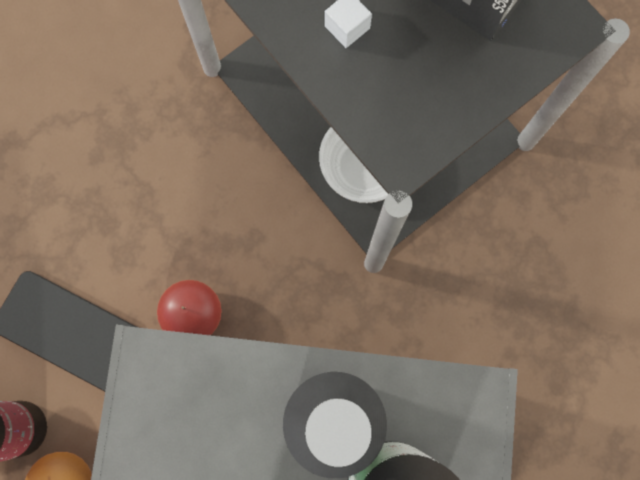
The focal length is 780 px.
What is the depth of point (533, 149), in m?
0.913
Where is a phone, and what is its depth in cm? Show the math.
Location: (60, 327)
Edges: (47, 360), (80, 297)
Apparent span = √((80 − 47)² + (360 − 297)²) = 71 px
Actual span ≈ 7.7 cm
Depth = focal length × actual span ÷ apparent span = 780 × 7.7 ÷ 71 = 84.6 cm
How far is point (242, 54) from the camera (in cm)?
93.0
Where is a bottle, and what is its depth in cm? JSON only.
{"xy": [334, 425], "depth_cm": 35.8}
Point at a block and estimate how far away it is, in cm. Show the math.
Location: (347, 20)
Edges: (332, 32), (363, 6)
Apparent span = √((363 − 332)² + (32 − 6)²) = 40 px
Actual span ≈ 3.2 cm
Depth = focal length × actual span ÷ apparent span = 780 × 3.2 ÷ 40 = 62.4 cm
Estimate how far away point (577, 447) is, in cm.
84.9
